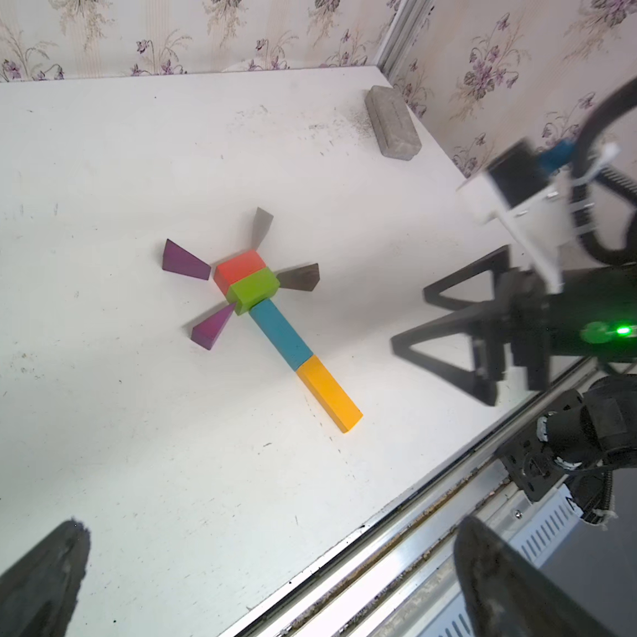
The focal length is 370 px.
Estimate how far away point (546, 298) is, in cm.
24.7
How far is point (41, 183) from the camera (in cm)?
47.2
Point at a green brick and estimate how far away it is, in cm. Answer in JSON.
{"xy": [257, 286], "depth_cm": 46.4}
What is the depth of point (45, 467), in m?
0.345
